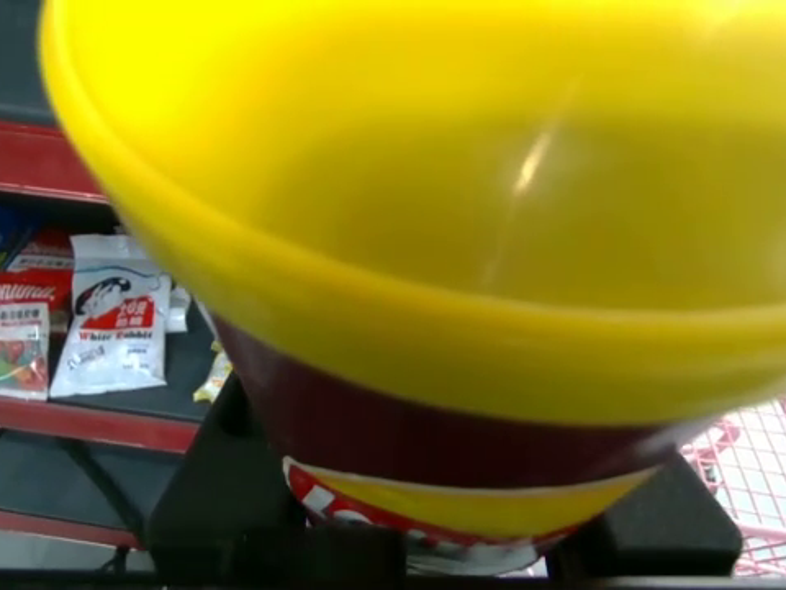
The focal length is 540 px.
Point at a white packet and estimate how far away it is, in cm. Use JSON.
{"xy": [112, 361], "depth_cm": 65.9}
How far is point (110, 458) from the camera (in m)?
1.008
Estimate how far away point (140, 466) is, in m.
1.000
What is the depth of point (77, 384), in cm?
65.4
